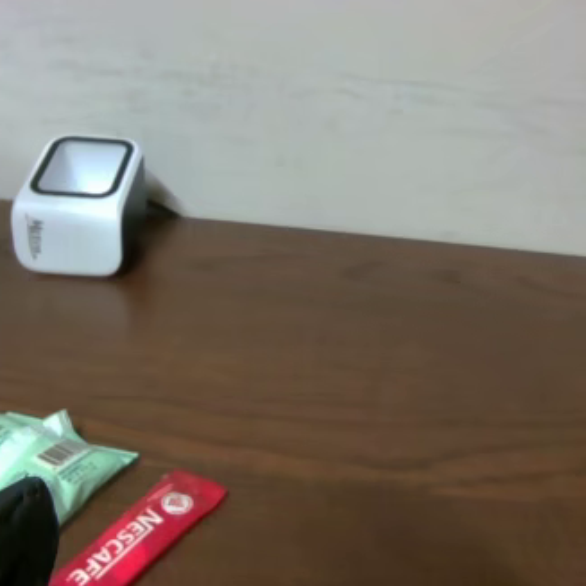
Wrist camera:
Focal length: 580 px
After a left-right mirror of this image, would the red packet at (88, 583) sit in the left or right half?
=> right
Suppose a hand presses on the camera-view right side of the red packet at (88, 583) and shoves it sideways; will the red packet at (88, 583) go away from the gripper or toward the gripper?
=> away from the gripper
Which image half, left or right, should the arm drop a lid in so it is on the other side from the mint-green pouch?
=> right
